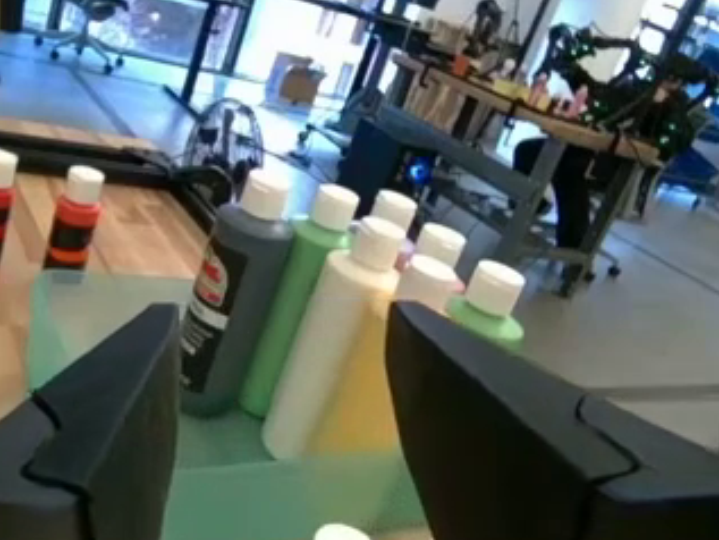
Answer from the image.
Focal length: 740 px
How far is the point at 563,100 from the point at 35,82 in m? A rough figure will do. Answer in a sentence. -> The real-world distance between the point at 563,100 and the point at 35,82 is approximately 2.8 m.
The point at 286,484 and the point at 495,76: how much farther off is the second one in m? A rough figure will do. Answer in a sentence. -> The difference in camera distance, the point at 495,76 minus the point at 286,484, is 3.2 m.
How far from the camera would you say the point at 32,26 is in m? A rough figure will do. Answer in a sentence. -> The point at 32,26 sits 4.4 m from the camera.
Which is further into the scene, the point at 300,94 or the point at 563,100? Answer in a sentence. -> Between the point at 563,100 and the point at 300,94, the one that lies farther from the camera is the point at 300,94.
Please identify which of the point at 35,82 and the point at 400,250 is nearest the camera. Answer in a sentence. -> Between the point at 35,82 and the point at 400,250, the lens is nearest to the point at 400,250.
